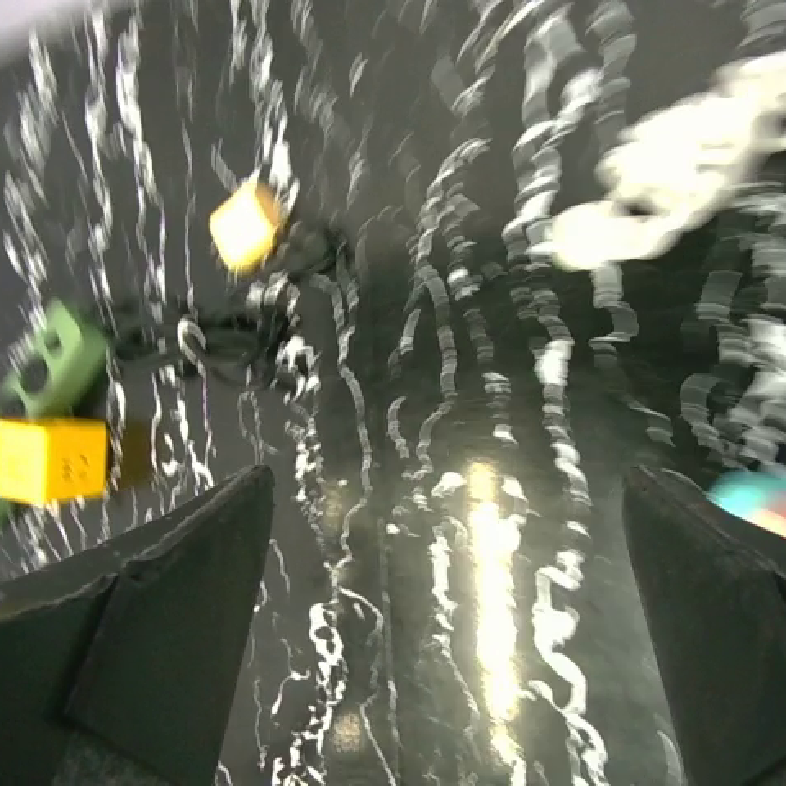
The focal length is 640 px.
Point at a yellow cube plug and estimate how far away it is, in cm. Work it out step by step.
Position in the image: (51, 459)
Endpoints: (49, 420), (49, 501)
Span in pixels = 501 - 420 = 81 px
Real span ≈ 6.4 cm
Distance = focal length · real span / span in pixels = 640 · 6.4 / 81 = 50.6 cm
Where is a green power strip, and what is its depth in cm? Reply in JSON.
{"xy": [63, 367], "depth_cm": 51.8}
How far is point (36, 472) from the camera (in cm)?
48.5
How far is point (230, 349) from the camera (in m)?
0.465
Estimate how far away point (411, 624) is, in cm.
42.6
